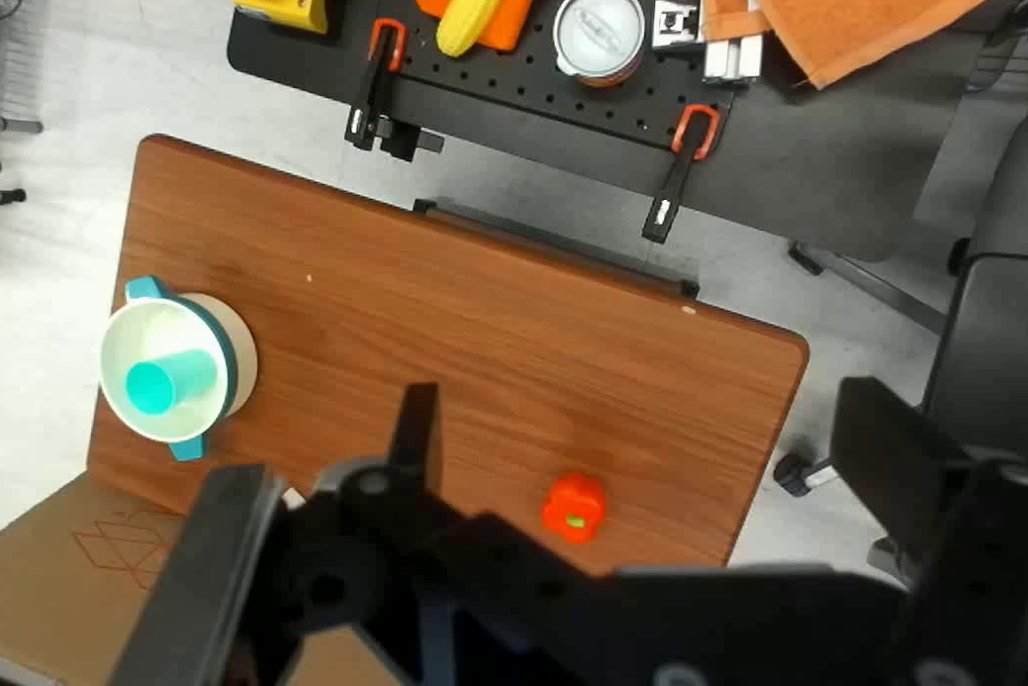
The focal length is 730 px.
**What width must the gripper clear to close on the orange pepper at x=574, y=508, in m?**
0.05 m

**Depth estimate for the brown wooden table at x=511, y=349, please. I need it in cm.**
60 cm

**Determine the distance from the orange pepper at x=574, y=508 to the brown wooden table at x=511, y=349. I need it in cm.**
14 cm

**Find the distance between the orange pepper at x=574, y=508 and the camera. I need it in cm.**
57 cm

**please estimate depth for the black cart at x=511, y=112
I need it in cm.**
61 cm

